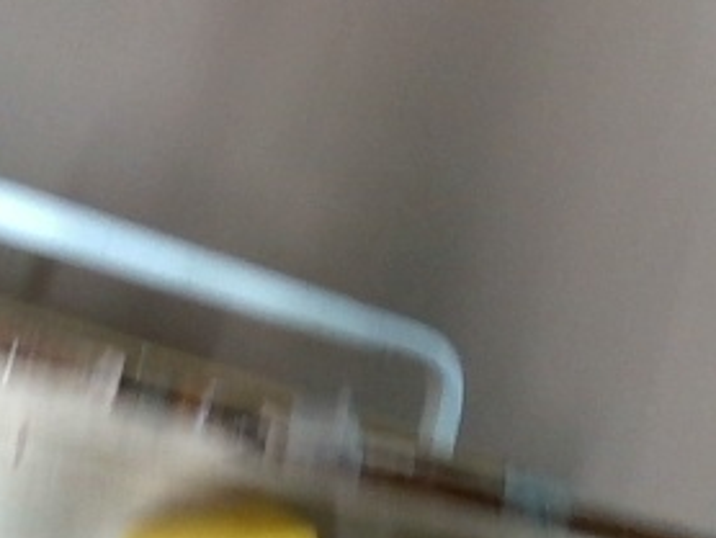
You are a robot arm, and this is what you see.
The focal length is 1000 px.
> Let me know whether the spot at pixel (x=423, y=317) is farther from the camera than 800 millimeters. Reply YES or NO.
NO.
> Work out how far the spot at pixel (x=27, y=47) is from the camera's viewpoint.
409 millimeters.
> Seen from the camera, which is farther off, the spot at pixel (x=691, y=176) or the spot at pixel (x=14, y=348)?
The spot at pixel (x=691, y=176).
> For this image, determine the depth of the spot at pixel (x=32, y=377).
237 millimeters.
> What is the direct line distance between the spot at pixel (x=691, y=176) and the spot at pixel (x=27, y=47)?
328 millimeters.
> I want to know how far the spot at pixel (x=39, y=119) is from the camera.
411 millimeters.
